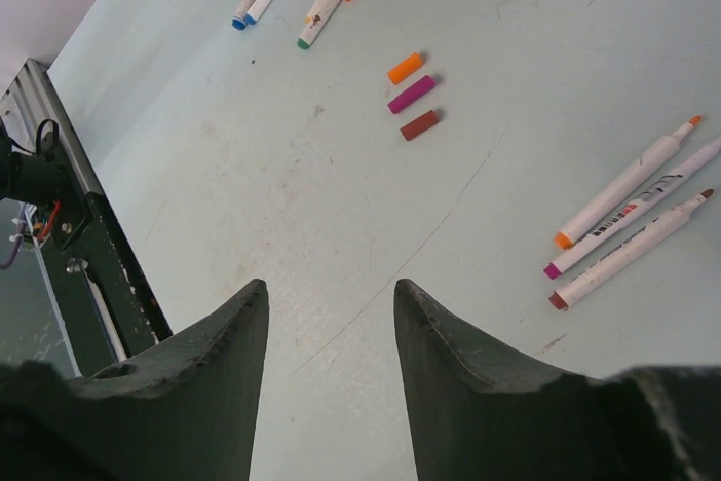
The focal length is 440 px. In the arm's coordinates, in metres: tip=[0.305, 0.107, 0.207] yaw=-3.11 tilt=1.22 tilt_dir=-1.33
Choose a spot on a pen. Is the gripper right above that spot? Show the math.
Pen: pixel (675, 218)
Going straight down, the gripper lands at: (467, 326)
Gap right in the image ≈ 0.131 m
Gap up in the image ≈ 0.058 m
Image right, in the arm's axes = (cos(yaw), sin(yaw)) = (cos(-3.11), sin(-3.11)) = (-1.000, -0.032)
Image up, in the arm's axes = (-sin(yaw), cos(yaw)) = (0.032, -1.000)
Move = gap right · image right + gap up · image up = 0.131 · (-1.000, -0.032) + 0.058 · (0.032, -1.000) = (-0.129, -0.062) m
Target = tip + move = (0.305, 0.107) + (-0.129, -0.062) = (0.176, 0.045) m
Length of the move = √((-0.129)² + (-0.062)²) = 0.143 m
Lined up (within 0.02 m)? 0.143 ≥ 0.02, so no
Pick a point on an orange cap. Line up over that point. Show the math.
Orange cap: pixel (411, 64)
Going straight down, the gripper lands at: (467, 326)
Gap right in the image ≈ -0.025 m
Gap up in the image ≈ 0.219 m
Image right, in the arm's axes = (cos(yaw), sin(yaw)) = (cos(-3.11), sin(-3.11)) = (-1.000, -0.032)
Image up, in the arm's axes = (-sin(yaw), cos(yaw)) = (0.032, -1.000)
Move = gap right · image right + gap up · image up = -0.025 · (-1.000, -0.032) + 0.219 · (0.032, -1.000) = (0.032, -0.218) m
Target = tip + move = (0.305, 0.107) + (0.032, -0.218) = (0.337, -0.111) m
Length of the move = √(0.032² + (-0.218)²) = 0.220 m
Lined up before moving (within 0.02 m)? 0.220 ≥ 0.02, so no
